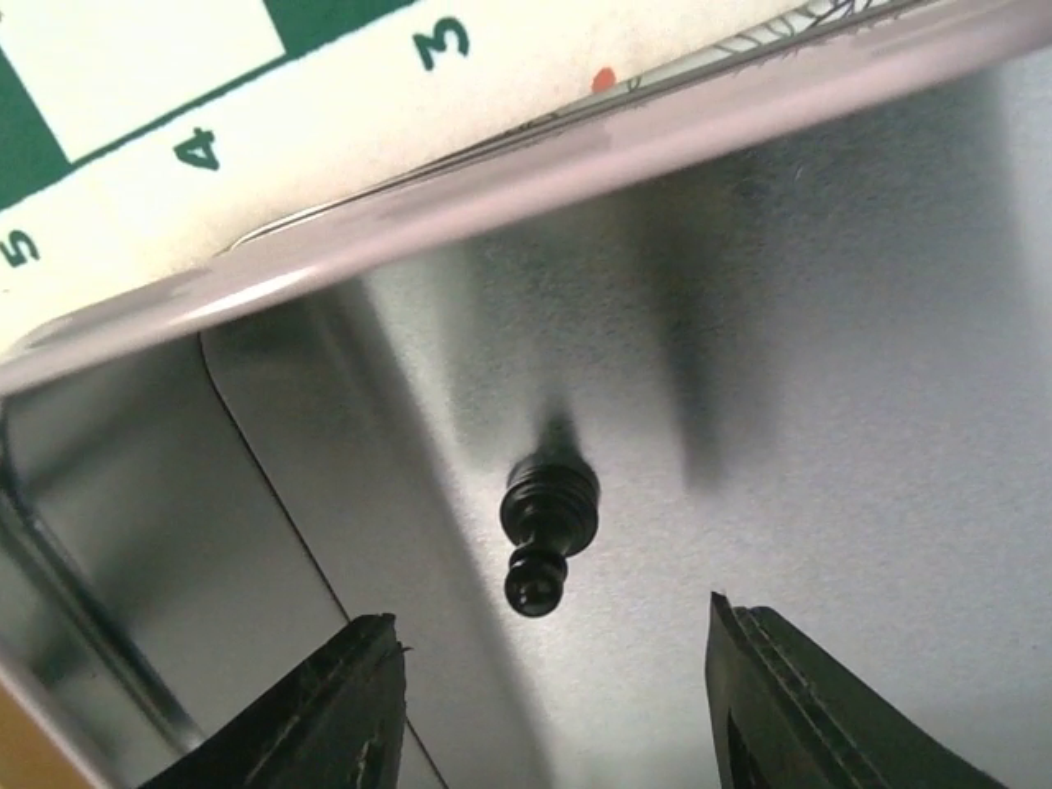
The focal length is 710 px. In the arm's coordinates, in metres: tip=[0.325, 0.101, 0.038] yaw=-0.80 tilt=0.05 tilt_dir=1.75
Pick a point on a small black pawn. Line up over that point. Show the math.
Small black pawn: pixel (554, 492)
Going straight down, the gripper lands at: (575, 566)
Offset right in the image ≈ -0.004 m
Offset up in the image ≈ 0.012 m
Image right, in the arm's axes = (cos(yaw), sin(yaw)) = (cos(-0.80), sin(-0.80)) = (0.697, -0.717)
Image up, in the arm's axes = (-sin(yaw), cos(yaw)) = (0.717, 0.697)
Move = offset right · image right + offset up · image up = -0.004 · (0.697, -0.717) + 0.012 · (0.717, 0.697) = (0.006, 0.011) m
Target = tip + move = (0.325, 0.101) + (0.006, 0.011) = (0.331, 0.112) m
Length of the move = √(0.006² + 0.011²) = 0.013 m
Lined up already (within 0.02 m)? 0.013 < 0.02, so yes
